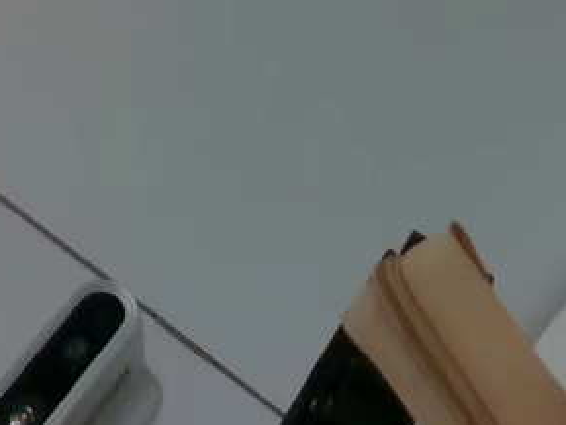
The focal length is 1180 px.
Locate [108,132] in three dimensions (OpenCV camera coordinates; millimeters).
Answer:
(-108, -50, 738)

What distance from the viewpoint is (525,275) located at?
801mm

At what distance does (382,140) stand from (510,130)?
88mm

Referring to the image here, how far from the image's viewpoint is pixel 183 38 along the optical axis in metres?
0.738

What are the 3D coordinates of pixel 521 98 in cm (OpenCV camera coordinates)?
(15.9, -7.6, 78.3)

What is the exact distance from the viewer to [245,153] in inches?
29.73

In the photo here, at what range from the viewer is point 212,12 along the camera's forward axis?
739 millimetres

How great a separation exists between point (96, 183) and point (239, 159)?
90 mm

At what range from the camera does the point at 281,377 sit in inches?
30.73

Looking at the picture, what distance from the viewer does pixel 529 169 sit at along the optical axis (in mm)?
791

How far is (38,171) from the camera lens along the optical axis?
0.734 metres

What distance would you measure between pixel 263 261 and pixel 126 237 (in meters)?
0.089

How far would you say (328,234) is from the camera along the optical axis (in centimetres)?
77.2

